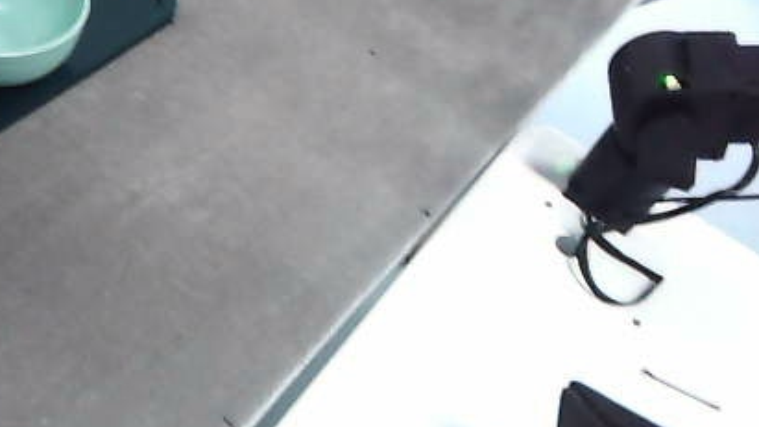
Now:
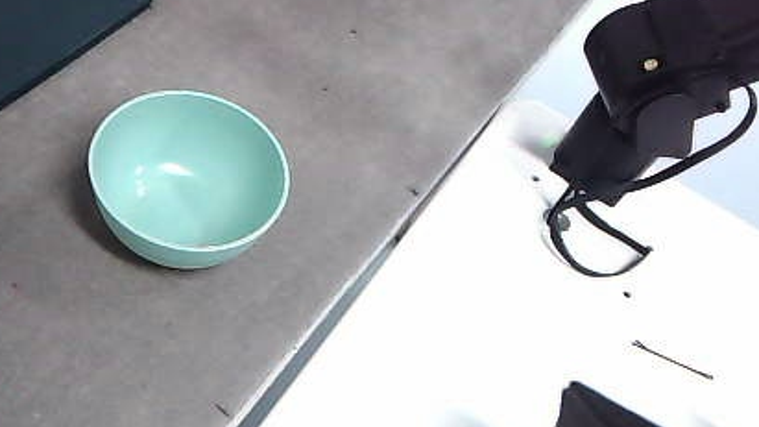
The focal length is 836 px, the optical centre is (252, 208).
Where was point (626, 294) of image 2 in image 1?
[636, 322]
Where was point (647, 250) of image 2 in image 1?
[659, 278]
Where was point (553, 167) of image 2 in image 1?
[566, 193]
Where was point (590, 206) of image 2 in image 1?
[604, 234]
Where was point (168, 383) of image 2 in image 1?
[176, 394]
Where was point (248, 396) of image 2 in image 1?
[254, 409]
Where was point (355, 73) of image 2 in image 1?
[372, 93]
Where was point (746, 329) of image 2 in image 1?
[758, 363]
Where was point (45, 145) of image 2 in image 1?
[63, 154]
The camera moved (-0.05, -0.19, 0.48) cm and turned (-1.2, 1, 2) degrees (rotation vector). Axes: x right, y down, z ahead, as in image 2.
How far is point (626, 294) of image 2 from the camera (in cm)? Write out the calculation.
Same point in image 1: (636, 322)
Lens distortion: small
Without the rotation = (636, 322) rotated by (1.2, -1, -2) degrees = (621, 290)
Shift in x = 621 - 626 = -5 px, too small to triangulate
Estimated depth: about 57.3 cm
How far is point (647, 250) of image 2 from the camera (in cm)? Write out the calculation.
Same point in image 1: (659, 278)
Lens distortion: small
Without the rotation = (659, 278) rotated by (1.2, -1, -2) degrees = (642, 246)
Shift in x = 642 - 647 = -5 px, too small to triangulate
Estimated depth: about 59.6 cm
